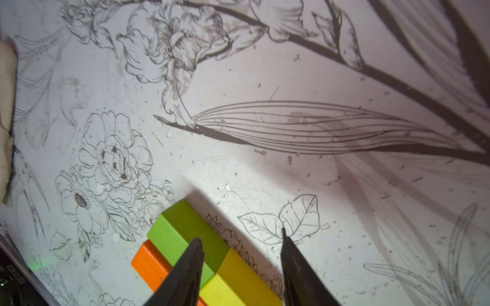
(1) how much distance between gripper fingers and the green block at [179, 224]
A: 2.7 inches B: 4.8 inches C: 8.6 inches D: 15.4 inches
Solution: A
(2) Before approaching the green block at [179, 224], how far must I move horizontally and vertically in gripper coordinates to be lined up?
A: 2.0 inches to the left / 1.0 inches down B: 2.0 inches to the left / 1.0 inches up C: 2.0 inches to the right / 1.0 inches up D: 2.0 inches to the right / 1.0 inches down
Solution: A
